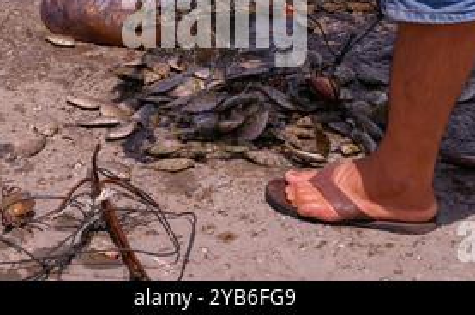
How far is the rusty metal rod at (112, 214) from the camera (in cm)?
267.0
